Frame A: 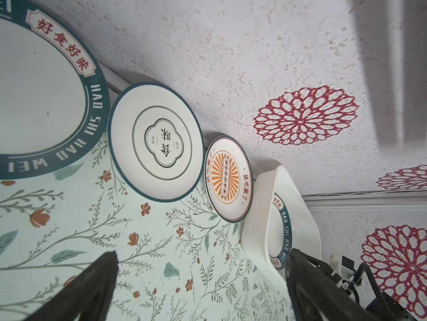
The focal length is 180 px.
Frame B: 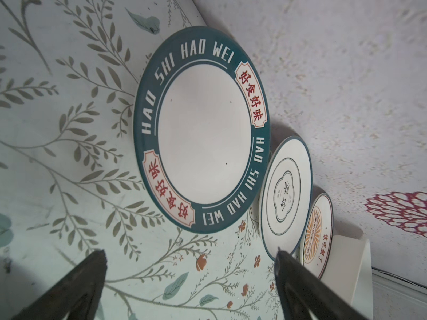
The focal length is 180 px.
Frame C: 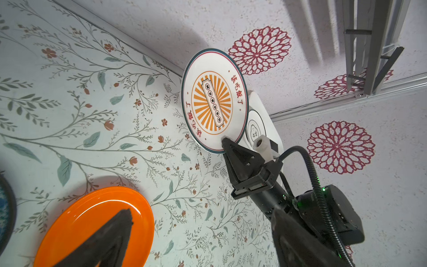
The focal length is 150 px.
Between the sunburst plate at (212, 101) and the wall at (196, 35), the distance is 188 mm.
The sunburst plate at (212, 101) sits 284 mm from the camera.
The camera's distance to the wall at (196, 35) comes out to 363 mm.
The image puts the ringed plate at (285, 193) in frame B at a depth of 313 mm.
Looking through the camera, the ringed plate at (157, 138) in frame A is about 285 mm away.
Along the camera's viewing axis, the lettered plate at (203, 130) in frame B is 184 mm out.
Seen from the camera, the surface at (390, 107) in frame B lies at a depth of 220 mm.
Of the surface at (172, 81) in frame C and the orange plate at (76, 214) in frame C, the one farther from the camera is the surface at (172, 81) in frame C.
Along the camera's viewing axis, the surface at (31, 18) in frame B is 88 mm out.
